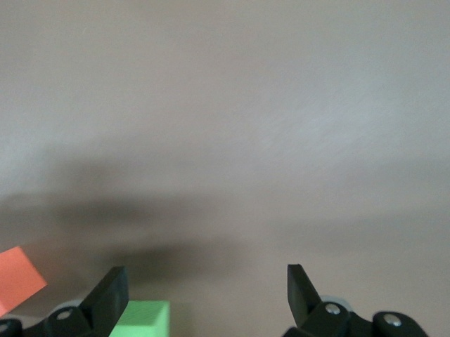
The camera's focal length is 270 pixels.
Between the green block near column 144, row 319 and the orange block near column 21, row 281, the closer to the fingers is the green block.
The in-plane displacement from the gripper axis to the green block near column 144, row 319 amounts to 2.9 inches left and 4.4 inches down.
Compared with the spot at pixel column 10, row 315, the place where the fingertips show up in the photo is higher.
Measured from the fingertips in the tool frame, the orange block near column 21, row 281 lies 8.7 inches left, 3.3 inches down and 5.3 inches forward.
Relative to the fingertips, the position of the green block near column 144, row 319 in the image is lower.
